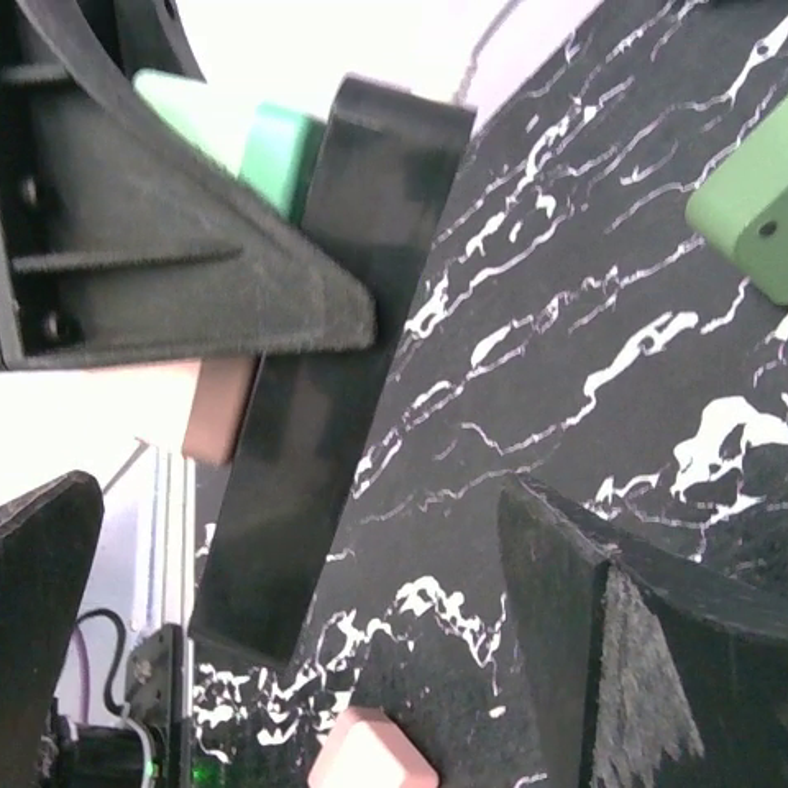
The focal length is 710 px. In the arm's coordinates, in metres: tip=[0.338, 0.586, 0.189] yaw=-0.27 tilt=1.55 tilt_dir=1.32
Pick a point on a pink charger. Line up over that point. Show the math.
Pink charger: at (371, 751)
Spot straight below the gripper: (684, 645)
Gap right in the image ≈ -0.128 m
Gap up in the image ≈ -0.011 m
Image right, in the arm's axes = (cos(yaw), sin(yaw)) = (cos(-0.27), sin(-0.27)) = (0.964, -0.267)
Image up, in the arm's axes = (-sin(yaw), cos(yaw)) = (0.267, 0.964)
Move = gap right × image right + gap up × image up = -0.128 × (0.964, -0.267) + (-0.011) × (0.267, 0.964) = (-0.126, 0.024) m
New position = tip + move = (0.338, 0.586) + (-0.126, 0.024) = (0.212, 0.610) m
Length of the move = √((-0.126)² + 0.024²) = 0.128 m
Lined up before moving (within 0.02 m)? 0.128 ≥ 0.02, so no
